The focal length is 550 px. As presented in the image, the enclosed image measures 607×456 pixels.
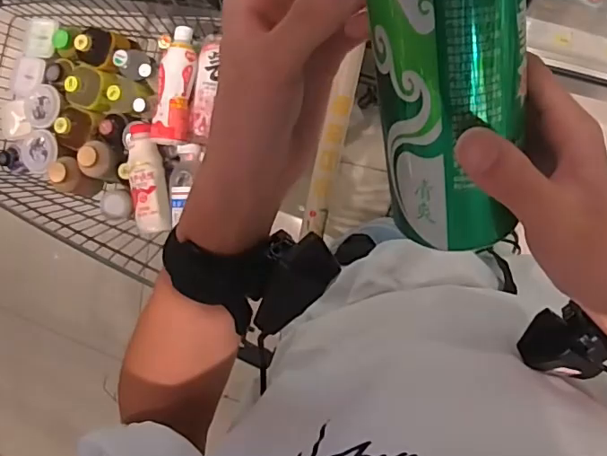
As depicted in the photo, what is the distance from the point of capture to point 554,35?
1.08 meters

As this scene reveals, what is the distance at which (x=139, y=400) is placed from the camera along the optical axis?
0.36 metres

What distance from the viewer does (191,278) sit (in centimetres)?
30.3

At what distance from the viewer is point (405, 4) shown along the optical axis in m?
0.18

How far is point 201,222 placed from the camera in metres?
0.29

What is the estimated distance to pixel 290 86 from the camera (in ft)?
0.76

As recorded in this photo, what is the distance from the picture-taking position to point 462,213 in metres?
0.25

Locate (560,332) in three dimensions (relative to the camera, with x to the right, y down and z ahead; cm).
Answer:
(14.9, 6.4, 29.4)

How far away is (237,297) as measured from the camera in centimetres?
29.5

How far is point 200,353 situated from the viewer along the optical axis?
0.35 metres
